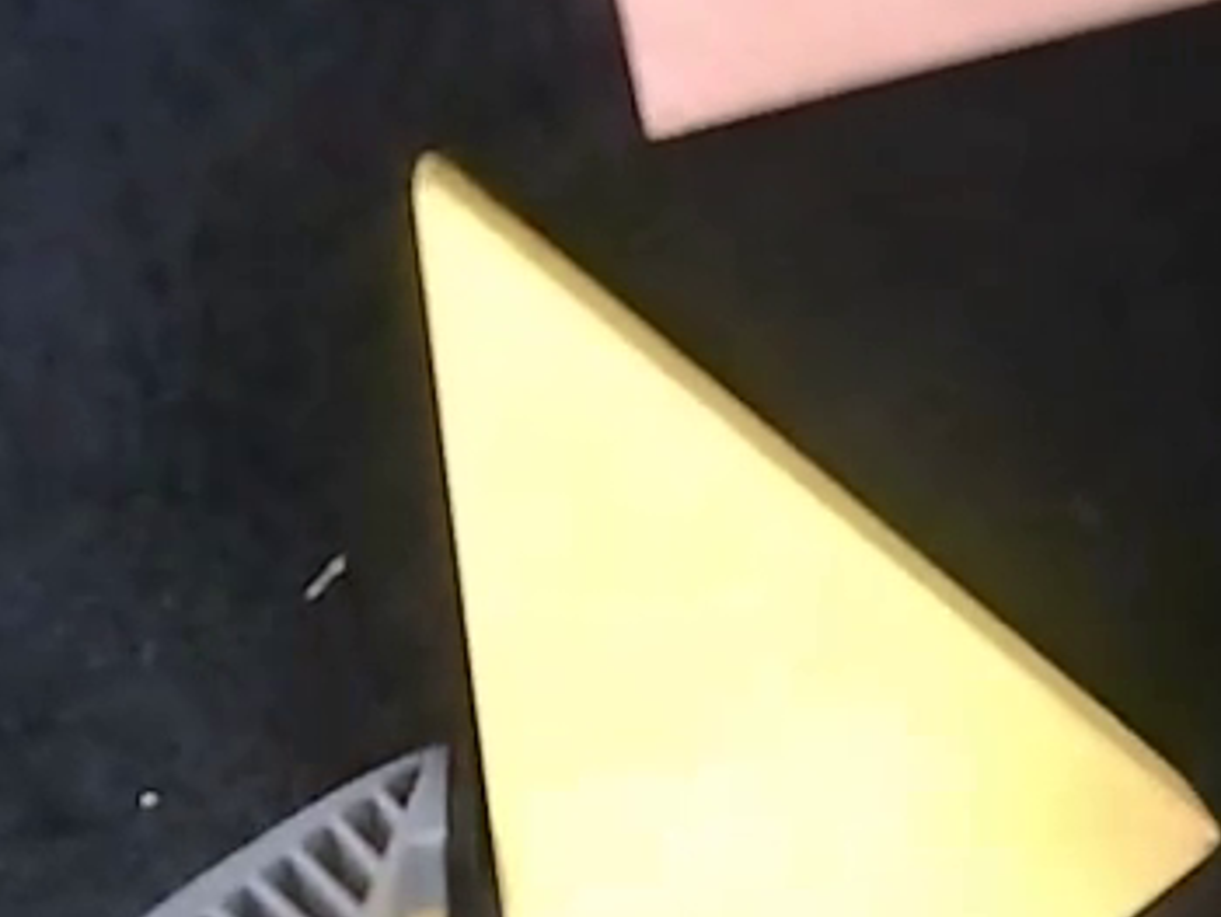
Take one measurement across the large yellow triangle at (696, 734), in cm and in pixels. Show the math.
Physical span ≈ 3.8 cm
Opposite edges: (483, 761), (1075, 688)
Span in pixels = √((1075 − 483)² + (761 − 688)²) = 596 px
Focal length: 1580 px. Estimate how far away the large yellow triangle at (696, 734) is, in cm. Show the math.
Depth = focal length × physical span ÷ span in pixels = 1580 × 3.8 ÷ 596 = 10.1 cm
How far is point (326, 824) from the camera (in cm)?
10.4
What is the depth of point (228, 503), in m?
0.097
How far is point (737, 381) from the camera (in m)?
0.094
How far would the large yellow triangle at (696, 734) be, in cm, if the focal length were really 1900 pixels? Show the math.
Depth = focal length × physical span ÷ span in pixels = 1900 × 3.8 ÷ 596 = 12.1 cm
